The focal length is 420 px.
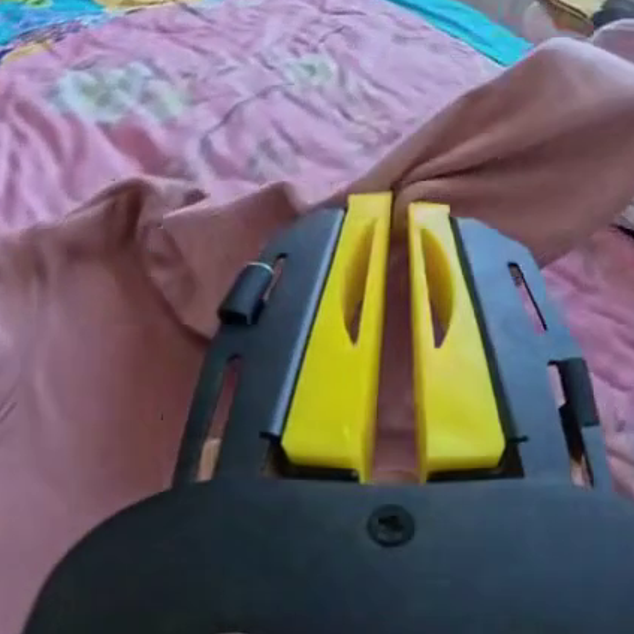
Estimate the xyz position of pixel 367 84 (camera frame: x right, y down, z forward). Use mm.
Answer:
(60, -313, 510)

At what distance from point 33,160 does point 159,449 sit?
0.277 metres

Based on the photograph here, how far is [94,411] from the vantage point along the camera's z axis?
0.265m

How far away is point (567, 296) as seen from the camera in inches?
14.94

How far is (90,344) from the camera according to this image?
0.284m

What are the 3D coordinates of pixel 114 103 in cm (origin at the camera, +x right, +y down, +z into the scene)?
(-22.4, -20.4, 38.4)

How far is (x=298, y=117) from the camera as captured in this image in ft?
1.443

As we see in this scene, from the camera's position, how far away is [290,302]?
0.090 meters

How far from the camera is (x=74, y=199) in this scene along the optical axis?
32.8cm

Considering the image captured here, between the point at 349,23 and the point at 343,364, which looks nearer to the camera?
the point at 343,364

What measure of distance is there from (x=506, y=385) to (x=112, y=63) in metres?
0.541

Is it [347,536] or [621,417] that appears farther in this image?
[621,417]

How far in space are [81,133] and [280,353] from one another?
0.390 m

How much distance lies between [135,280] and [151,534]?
0.907 feet

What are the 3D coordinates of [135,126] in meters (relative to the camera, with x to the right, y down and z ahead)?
(-0.188, -0.173, 0.373)

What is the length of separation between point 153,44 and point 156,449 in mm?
483

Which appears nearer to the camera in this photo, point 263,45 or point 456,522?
point 456,522

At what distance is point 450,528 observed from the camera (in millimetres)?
53

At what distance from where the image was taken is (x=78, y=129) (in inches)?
14.00

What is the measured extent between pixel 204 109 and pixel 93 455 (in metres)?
0.340

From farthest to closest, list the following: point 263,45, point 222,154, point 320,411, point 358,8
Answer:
point 358,8
point 263,45
point 222,154
point 320,411

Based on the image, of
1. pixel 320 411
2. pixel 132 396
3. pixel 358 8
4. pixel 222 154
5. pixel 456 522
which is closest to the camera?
pixel 456 522

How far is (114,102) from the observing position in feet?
1.264
